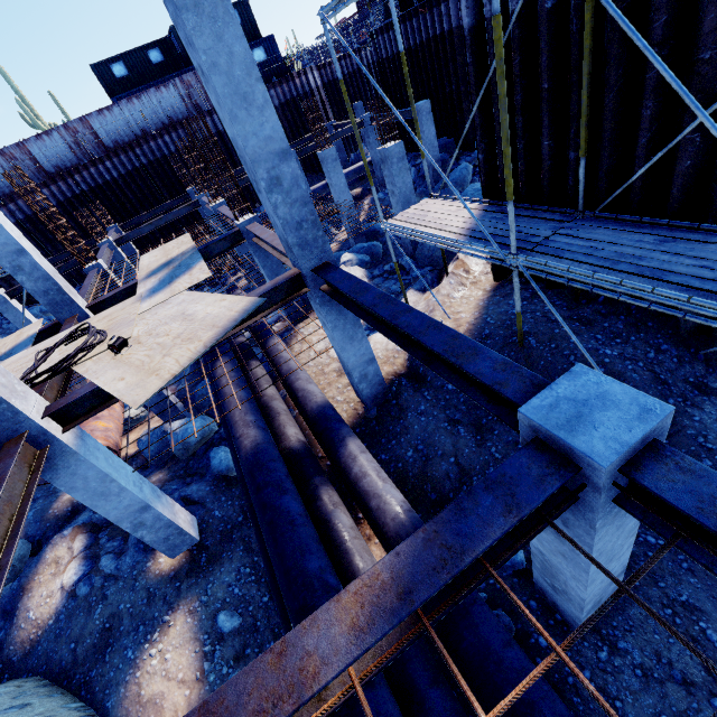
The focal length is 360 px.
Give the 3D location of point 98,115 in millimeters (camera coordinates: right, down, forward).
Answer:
(-17006, -15836, 23406)

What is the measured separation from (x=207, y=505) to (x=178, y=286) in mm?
5252

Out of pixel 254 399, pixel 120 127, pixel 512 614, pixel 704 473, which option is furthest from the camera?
pixel 120 127

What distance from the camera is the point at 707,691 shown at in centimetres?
349

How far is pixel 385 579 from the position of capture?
2.08 m

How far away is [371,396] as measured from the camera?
25.9ft

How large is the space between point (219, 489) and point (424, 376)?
588 cm

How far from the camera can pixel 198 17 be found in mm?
4070

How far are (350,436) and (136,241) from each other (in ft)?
85.5

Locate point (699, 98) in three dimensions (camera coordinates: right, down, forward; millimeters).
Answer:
(3921, -2994, 4121)

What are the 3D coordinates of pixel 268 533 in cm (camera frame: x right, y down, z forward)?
(-124, 240, 491)

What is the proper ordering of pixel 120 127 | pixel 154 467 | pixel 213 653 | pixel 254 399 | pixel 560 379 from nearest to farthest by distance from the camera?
pixel 560 379 < pixel 213 653 < pixel 254 399 < pixel 154 467 < pixel 120 127

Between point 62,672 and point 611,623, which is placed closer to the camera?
point 611,623

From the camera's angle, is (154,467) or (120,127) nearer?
(154,467)

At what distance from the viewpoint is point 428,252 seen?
1203cm

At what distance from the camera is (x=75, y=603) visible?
23.9ft

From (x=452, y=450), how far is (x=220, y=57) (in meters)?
6.75

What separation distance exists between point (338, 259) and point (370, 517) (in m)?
12.3

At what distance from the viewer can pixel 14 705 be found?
5.62 metres

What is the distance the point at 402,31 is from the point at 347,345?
18.8 m

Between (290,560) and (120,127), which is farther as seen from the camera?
(120,127)

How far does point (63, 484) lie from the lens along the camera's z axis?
560 cm

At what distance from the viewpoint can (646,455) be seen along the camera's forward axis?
211cm
